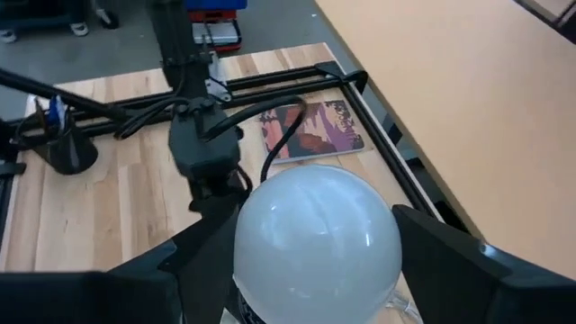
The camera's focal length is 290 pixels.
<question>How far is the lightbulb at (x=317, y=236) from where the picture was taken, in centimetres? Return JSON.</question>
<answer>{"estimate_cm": 9.0}</answer>
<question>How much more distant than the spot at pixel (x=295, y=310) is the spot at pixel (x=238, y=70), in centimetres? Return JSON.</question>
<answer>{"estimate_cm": 66.2}</answer>
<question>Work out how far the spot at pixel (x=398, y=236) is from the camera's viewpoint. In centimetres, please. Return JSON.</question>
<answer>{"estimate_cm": 9.6}</answer>
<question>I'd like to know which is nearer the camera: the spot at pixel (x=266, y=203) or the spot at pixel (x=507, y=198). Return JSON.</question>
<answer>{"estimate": "spot at pixel (x=266, y=203)"}</answer>
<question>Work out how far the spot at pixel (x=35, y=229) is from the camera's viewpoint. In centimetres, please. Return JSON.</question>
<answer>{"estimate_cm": 50.6}</answer>
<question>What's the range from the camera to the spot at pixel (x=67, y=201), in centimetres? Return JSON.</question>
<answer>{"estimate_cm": 53.7}</answer>
